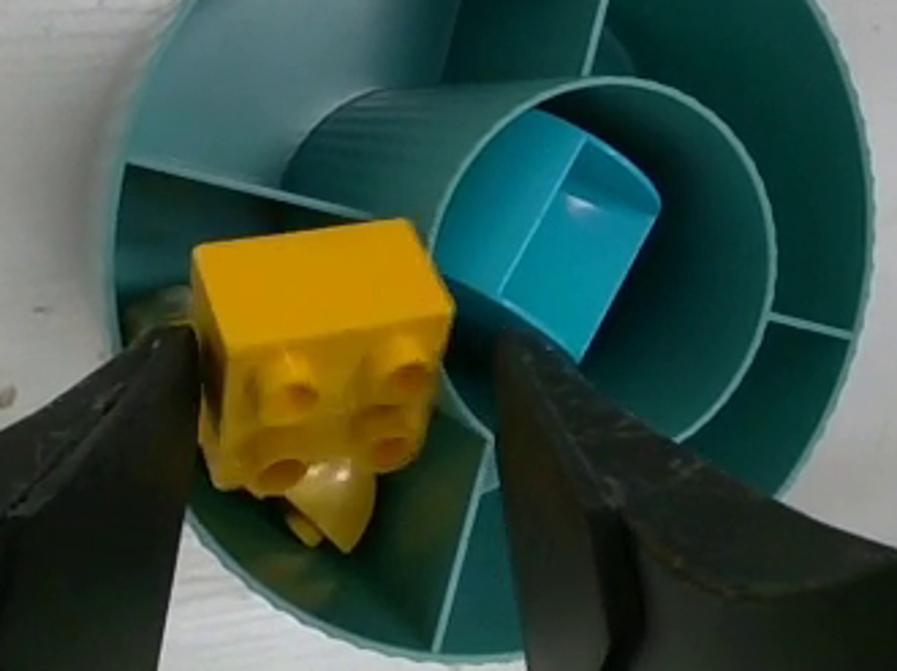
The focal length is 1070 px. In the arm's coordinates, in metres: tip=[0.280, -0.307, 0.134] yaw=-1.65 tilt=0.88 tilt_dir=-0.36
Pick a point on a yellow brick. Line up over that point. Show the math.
Yellow brick: pixel (322, 321)
Where the gripper would land: (338, 350)
Error right in the image: about -0.007 m
Error up in the image: about 0.007 m
Image right, in the arm's axes = (cos(yaw), sin(yaw)) = (cos(-1.65), sin(-1.65)) = (-0.079, -0.997)
Image up, in the arm's axes = (-sin(yaw), cos(yaw)) = (0.997, -0.079)
Move = error right * image right + error up * image up = -0.007 * (-0.079, -0.997) + 0.007 * (0.997, -0.079) = (0.008, 0.006) m
Target = tip + move = (0.280, -0.307) + (0.008, 0.006) = (0.288, -0.301) m
Distance to move = sqrt(0.008^2 + 0.006^2) = 0.010 m
Lined up to begin with (within 0.02 m)? 0.010 < 0.02, so yes
